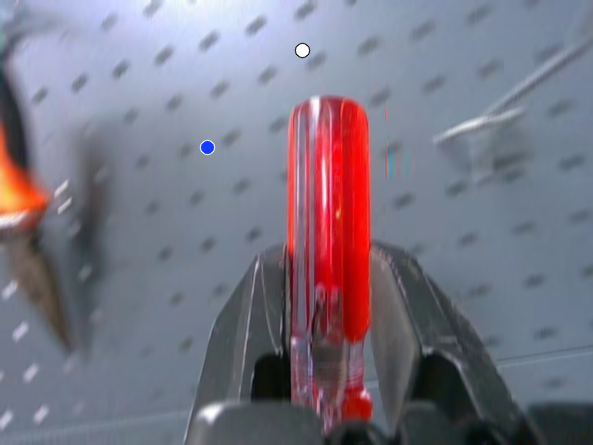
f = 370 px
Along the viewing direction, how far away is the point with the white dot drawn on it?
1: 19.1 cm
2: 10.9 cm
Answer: 1
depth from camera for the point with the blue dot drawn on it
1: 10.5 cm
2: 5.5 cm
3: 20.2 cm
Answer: 3
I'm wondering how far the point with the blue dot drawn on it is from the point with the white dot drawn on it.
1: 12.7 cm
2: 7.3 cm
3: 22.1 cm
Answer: 2
